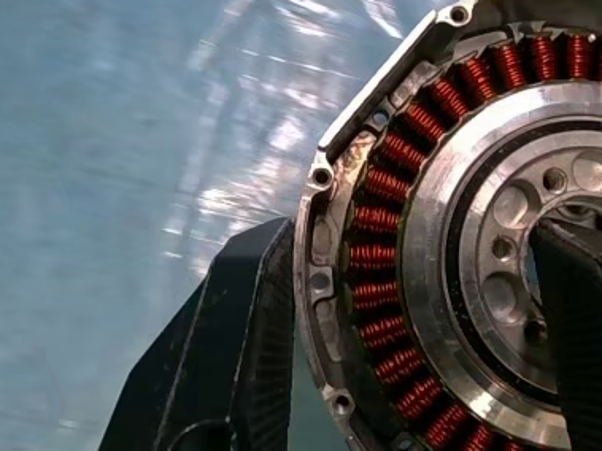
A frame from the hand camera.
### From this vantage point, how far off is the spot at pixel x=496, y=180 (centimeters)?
Estimated at 10.2 centimeters.

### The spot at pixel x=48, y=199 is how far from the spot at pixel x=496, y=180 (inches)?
Best guess: 3.5 inches.

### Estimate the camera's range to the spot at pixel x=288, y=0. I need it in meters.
Looks like 0.135 meters.

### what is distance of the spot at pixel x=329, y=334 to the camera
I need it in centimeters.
Roughly 10.6 centimeters.

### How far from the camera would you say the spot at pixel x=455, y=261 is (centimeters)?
About 10.3 centimeters.

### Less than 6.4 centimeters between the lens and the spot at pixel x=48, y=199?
Nope.

